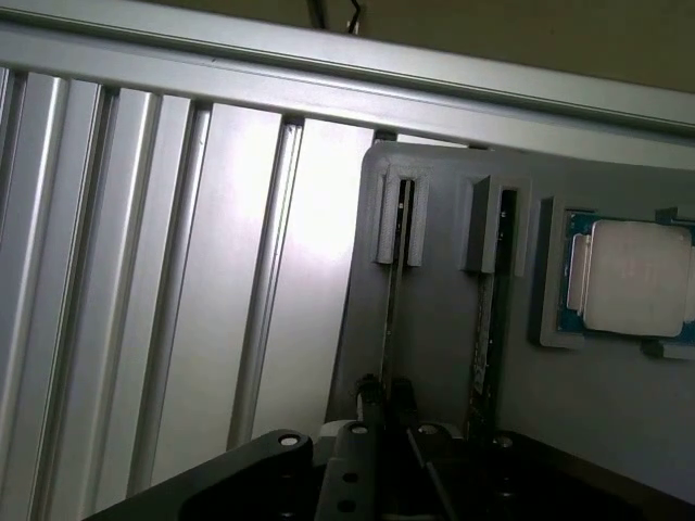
depth at the processor chip at (635, 277)	6.1 inches
the ram at (393, 303) distance to camera	6.5 inches
the spot at pixel (96, 278) camera depth	7.1 inches
camera-to-grey holder at (436, 272) distance	6.7 inches
depth of the spot at pixel (103, 230)	7.1 inches
the grey holder at (436, 272) to the ram at (393, 303) straight line	0.8 inches
depth to the spot at pixel (235, 197)	7.0 inches
the spot at pixel (224, 204) distance to camera	7.0 inches
